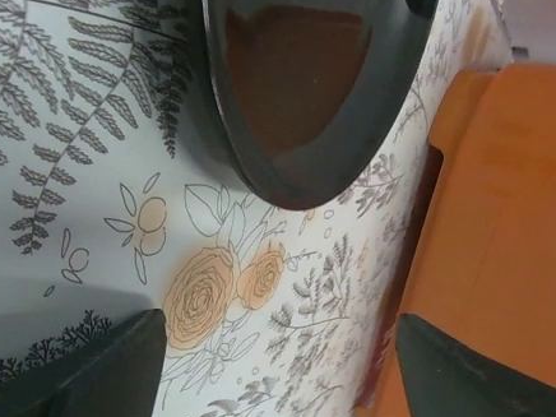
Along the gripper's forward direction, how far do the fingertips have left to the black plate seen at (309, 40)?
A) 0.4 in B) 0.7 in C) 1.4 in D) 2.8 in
D) 2.8 in
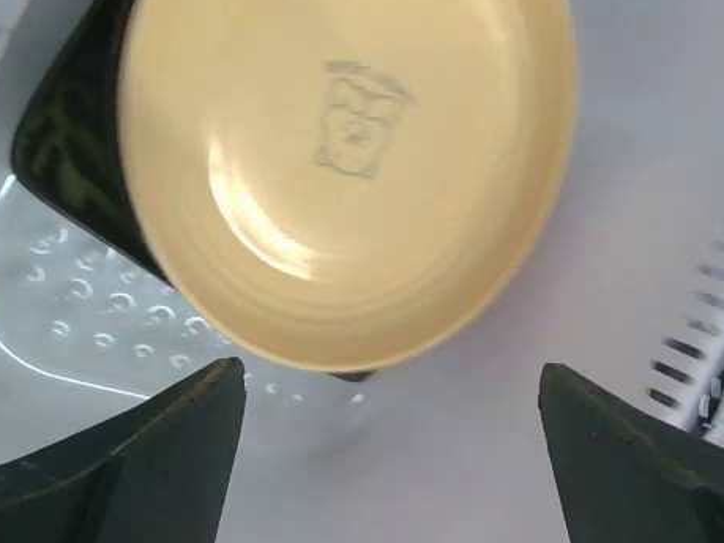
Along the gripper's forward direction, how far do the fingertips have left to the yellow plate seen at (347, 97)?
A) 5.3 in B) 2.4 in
A) 5.3 in
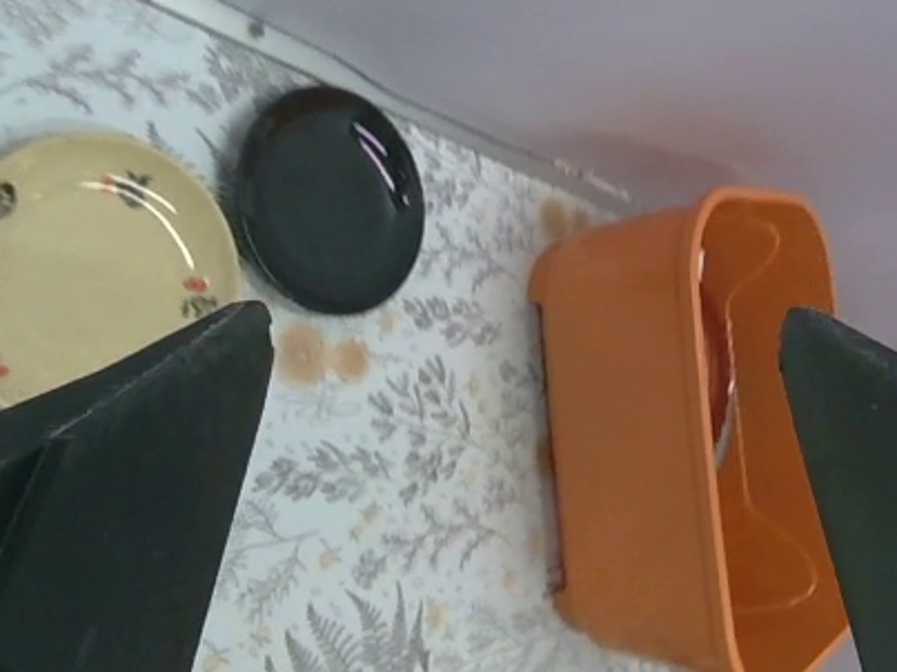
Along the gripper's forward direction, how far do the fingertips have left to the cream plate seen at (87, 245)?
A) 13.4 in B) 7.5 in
B) 7.5 in
